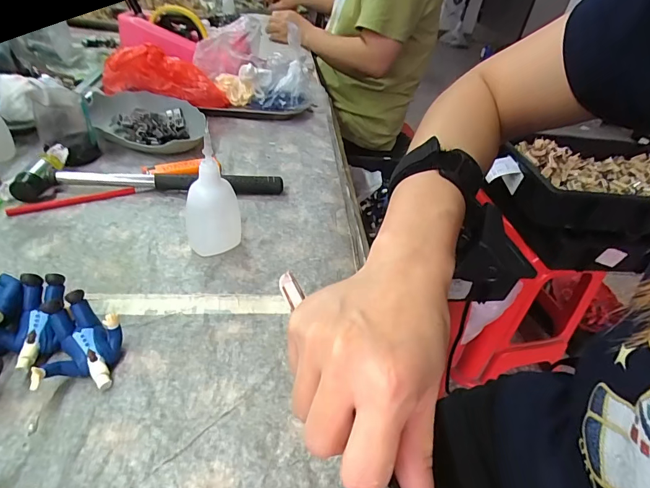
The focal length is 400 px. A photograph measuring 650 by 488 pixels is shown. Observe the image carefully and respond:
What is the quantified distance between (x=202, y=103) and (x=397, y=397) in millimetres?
520

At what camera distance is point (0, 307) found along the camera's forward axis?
0.796 ft

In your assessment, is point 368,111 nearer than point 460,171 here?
No

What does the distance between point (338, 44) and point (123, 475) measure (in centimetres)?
102.4

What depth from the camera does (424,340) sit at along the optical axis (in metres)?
0.17

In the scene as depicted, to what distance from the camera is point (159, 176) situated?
1.322 ft

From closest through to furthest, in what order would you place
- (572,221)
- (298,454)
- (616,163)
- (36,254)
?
(298,454) < (36,254) < (572,221) < (616,163)

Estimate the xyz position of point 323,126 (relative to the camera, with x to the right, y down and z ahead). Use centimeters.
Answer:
(-0.2, -18.1, 61.1)

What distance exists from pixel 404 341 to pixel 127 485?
15.9 cm

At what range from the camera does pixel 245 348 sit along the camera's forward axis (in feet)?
0.88

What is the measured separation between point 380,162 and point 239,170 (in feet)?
2.05

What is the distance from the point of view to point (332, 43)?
1.02 metres

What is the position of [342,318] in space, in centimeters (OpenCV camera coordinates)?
(0.8, 3.3, 17.6)

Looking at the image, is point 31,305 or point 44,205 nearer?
point 31,305

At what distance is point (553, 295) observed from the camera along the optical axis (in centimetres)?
143.0

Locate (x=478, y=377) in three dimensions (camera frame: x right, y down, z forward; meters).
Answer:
(0.444, 0.385, 1.143)

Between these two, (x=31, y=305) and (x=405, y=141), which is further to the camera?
(x=405, y=141)

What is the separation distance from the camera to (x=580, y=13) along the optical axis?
0.24m

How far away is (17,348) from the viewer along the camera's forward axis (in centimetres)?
24.2

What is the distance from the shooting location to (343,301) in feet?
0.62

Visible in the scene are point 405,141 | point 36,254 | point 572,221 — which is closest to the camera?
point 36,254

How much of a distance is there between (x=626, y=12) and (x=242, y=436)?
31.8 cm

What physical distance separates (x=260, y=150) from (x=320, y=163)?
82 mm
